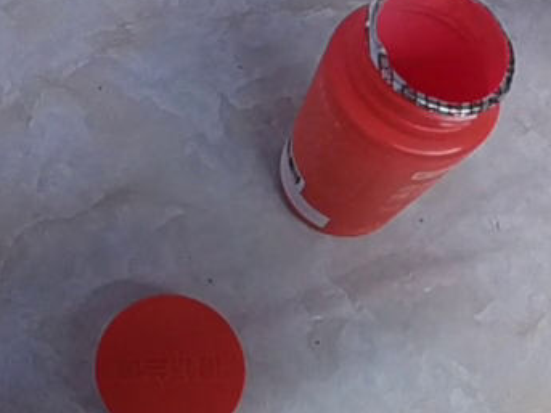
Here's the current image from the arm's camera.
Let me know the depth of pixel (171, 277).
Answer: 21.0cm
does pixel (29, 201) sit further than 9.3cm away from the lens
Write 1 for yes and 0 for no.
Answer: 1
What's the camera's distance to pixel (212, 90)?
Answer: 23.6cm
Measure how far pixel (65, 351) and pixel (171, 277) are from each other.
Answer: 4.9cm
